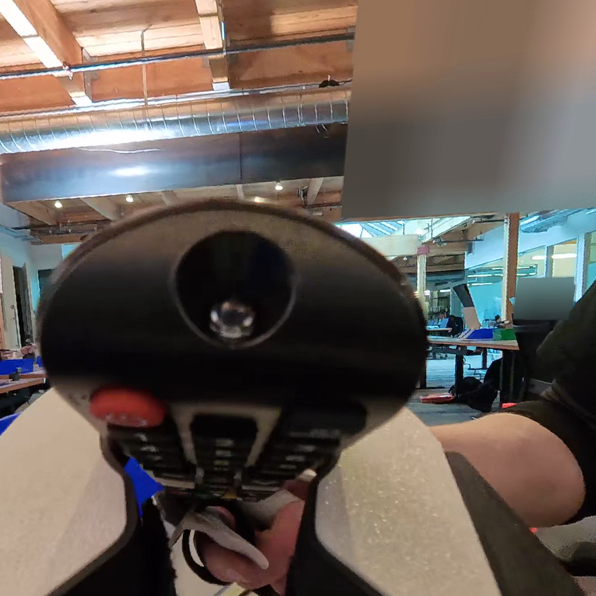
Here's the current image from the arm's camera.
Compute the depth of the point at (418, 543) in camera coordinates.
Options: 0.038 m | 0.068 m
0.068 m

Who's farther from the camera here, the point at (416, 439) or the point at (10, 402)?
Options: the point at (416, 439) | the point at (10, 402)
the point at (10, 402)

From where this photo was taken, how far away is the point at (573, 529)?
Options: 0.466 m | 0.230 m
0.466 m

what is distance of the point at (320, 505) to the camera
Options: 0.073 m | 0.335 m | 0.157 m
0.073 m

